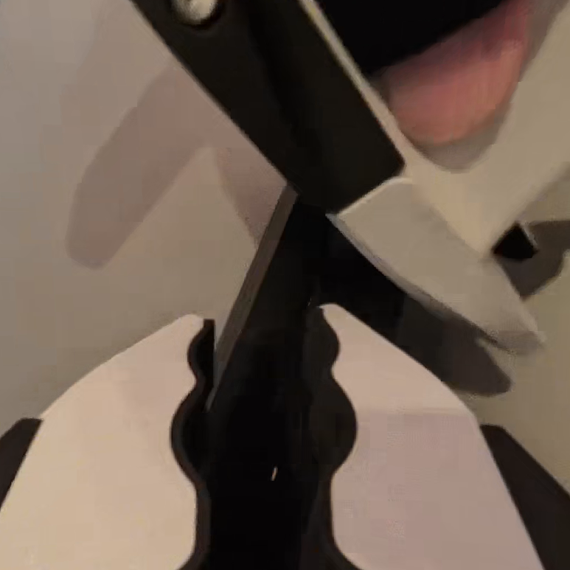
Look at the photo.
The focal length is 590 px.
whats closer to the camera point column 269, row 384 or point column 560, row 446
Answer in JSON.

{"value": "point column 269, row 384"}

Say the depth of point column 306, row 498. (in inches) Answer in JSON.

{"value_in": 5.0}

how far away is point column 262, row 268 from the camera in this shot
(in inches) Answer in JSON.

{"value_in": 6.0}

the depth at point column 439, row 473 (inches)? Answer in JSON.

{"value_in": 3.3}

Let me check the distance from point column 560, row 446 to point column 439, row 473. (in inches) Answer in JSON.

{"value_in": 3.8}

